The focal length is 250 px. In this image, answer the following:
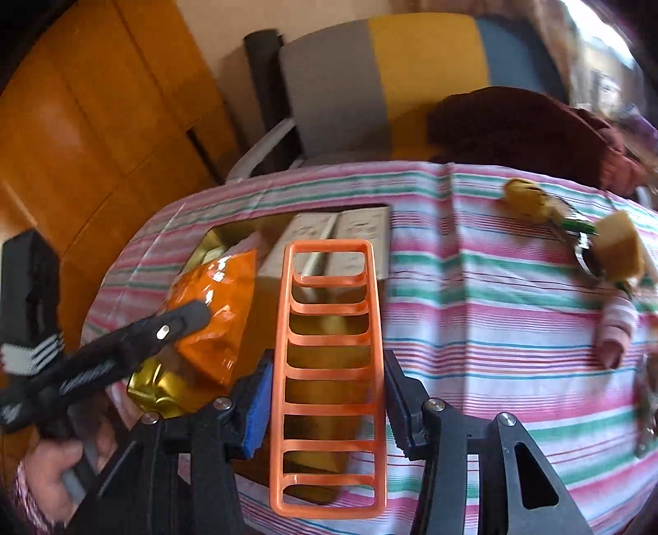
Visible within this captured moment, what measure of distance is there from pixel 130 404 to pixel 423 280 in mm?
438

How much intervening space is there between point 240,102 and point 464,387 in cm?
152.4

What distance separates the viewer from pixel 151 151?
73.8cm

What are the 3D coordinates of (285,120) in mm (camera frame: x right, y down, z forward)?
(-172, -671, 843)

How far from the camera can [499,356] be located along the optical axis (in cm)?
18.0

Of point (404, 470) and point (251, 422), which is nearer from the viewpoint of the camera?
point (251, 422)

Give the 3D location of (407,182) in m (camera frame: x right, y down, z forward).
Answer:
(0.122, -0.163, 0.351)

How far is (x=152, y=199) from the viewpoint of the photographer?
2.611 feet

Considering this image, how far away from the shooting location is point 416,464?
156mm

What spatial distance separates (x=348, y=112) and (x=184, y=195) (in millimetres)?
778

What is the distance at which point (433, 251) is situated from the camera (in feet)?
0.892

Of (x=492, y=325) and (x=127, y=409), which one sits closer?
(x=492, y=325)

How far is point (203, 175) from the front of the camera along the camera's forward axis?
102.5cm

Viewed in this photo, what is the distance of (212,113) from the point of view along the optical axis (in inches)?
38.62

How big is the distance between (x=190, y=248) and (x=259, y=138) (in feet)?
3.643

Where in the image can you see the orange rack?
[329, 312]

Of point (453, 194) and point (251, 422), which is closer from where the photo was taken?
point (251, 422)

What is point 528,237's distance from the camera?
0.240 metres
